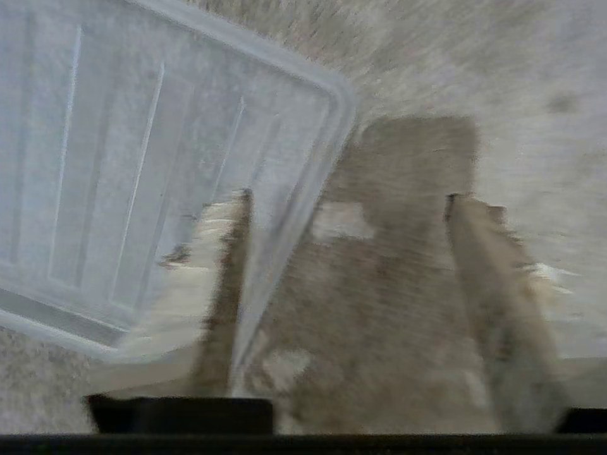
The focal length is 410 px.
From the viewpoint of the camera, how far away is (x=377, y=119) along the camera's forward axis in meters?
0.16

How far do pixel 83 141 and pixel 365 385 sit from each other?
184mm

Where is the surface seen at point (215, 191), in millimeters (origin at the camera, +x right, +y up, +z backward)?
(-38, 16, -178)

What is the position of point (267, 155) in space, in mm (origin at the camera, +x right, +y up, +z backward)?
(-15, 30, -169)

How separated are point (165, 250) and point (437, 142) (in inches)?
5.22

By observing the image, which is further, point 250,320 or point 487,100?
point 250,320

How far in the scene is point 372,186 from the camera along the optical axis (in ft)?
0.56

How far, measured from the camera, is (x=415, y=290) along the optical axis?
7.59 inches

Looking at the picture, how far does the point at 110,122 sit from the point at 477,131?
148 mm

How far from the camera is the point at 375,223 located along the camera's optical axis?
17.9cm

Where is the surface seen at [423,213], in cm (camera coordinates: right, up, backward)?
(5.2, 0.6, -17.5)

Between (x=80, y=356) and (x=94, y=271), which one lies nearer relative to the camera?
(x=94, y=271)

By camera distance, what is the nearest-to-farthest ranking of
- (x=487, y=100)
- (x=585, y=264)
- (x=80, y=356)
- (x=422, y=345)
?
(x=487, y=100), (x=585, y=264), (x=422, y=345), (x=80, y=356)

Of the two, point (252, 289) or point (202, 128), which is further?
point (252, 289)

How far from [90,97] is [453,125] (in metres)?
0.14

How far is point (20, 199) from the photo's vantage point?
19.1cm

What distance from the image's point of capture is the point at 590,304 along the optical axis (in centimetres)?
18.6

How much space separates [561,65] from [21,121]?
0.21 meters

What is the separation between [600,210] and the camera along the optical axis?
0.541 ft

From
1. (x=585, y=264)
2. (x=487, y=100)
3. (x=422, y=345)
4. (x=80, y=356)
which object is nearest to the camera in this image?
(x=487, y=100)

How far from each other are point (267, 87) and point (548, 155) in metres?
0.11

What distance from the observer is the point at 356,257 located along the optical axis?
0.19 meters

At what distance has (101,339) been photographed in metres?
0.23
